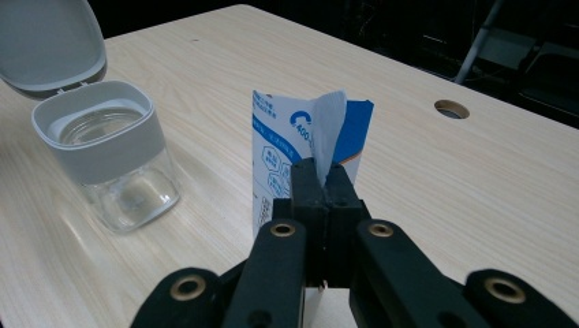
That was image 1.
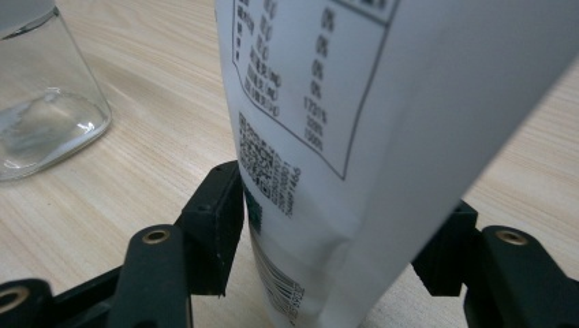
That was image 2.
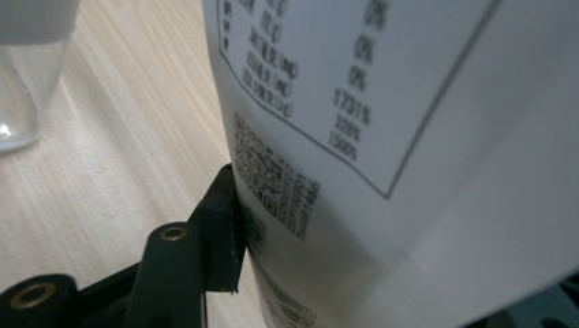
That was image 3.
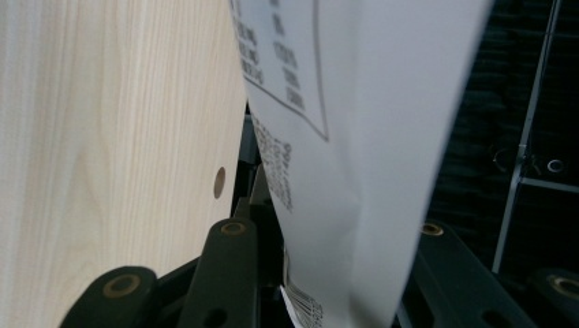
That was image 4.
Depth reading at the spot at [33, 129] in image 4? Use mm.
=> 148
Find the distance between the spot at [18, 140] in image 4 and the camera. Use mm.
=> 141
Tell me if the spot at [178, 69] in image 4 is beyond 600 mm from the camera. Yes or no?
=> No.
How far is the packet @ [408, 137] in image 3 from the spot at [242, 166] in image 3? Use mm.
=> 42
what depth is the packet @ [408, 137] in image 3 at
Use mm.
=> 43
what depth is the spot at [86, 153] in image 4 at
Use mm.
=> 184
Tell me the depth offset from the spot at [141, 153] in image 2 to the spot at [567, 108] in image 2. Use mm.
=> 43
